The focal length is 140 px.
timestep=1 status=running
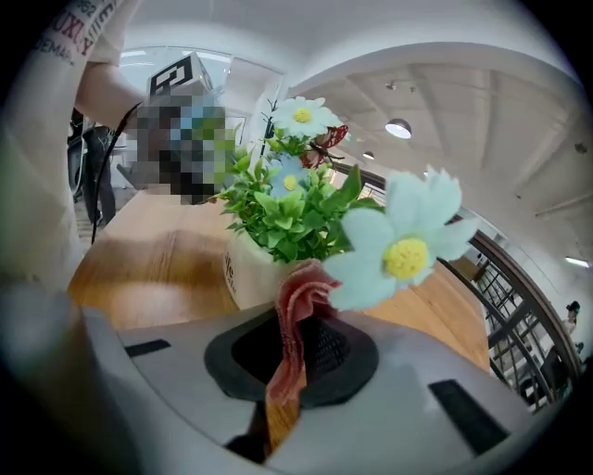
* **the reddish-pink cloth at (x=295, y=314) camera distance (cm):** 8.0
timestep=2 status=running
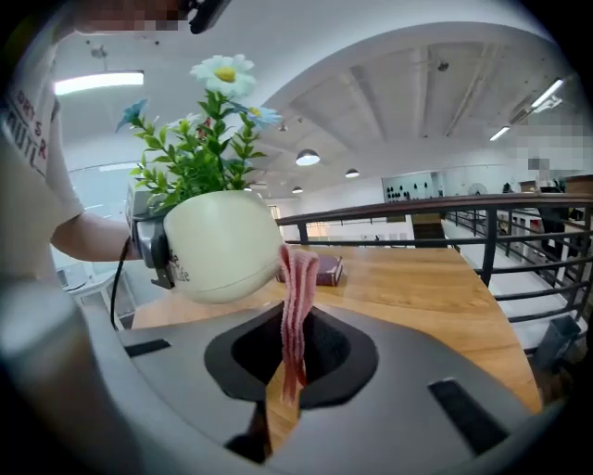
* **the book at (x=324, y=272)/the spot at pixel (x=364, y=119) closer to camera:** book at (x=324, y=272)
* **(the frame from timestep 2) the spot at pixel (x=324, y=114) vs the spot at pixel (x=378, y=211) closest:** spot at pixel (x=378, y=211)
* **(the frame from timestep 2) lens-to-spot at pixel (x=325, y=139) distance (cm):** 401.9
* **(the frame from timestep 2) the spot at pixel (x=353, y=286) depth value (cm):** 39.6
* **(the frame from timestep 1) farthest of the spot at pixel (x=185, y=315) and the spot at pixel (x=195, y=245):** spot at pixel (x=195, y=245)
